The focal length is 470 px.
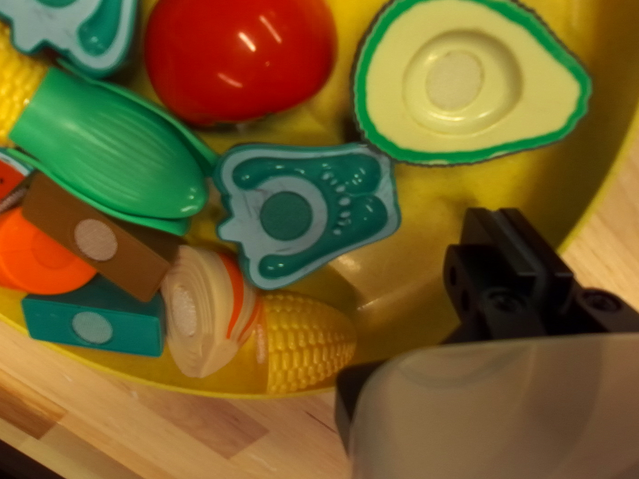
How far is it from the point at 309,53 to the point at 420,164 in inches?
1.68

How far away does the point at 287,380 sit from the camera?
0.17 meters

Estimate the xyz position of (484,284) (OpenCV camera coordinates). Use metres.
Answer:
(0.043, 0.012, 0.125)

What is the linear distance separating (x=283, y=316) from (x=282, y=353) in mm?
13

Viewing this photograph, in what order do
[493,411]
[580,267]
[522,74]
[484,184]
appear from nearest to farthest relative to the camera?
[493,411]
[522,74]
[484,184]
[580,267]

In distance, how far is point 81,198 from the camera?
0.14 meters

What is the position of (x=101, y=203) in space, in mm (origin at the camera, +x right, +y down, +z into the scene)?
(-65, -11, 138)

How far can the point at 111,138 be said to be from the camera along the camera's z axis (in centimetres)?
13.2

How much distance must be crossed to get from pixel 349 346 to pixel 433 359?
10.1cm

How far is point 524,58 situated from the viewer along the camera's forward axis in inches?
4.67

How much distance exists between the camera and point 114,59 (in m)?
0.12

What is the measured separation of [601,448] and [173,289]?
0.13m

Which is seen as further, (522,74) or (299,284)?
(299,284)

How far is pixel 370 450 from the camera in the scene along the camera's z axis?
6.7cm

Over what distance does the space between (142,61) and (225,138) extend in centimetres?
3.4

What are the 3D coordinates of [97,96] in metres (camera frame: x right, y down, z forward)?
(-0.062, -0.040, 0.131)

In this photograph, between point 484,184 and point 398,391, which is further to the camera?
point 484,184

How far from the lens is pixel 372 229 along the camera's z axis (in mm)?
145

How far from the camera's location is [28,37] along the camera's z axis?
12.1 centimetres

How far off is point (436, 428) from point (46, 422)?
25.1cm

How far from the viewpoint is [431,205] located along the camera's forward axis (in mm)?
166

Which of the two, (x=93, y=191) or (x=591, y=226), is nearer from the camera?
(x=93, y=191)

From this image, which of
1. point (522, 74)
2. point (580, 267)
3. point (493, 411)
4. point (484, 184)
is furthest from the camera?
point (580, 267)
